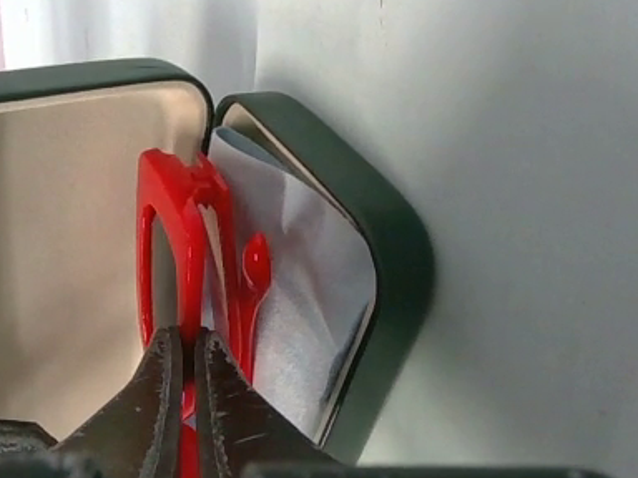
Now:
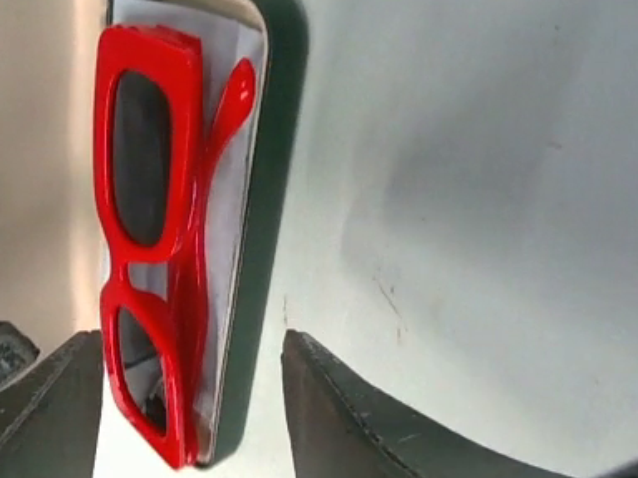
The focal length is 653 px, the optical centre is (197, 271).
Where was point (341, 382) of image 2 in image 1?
on the gripper
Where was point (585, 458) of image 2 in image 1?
out of view
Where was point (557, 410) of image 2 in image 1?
out of view
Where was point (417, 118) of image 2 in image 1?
[604, 410]
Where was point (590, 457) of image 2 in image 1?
out of view
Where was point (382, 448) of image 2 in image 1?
on the gripper
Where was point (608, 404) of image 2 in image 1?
out of view
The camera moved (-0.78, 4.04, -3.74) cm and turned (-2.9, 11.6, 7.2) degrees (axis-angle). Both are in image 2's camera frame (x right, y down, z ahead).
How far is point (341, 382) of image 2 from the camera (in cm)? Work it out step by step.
Match in image 1: it moves with the camera, so can't triangulate
Depth by eye ≈ 10.8 cm
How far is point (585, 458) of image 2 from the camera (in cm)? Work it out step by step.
Match in image 1: out of view, so can't triangulate
Depth by eye ≈ 12.7 cm
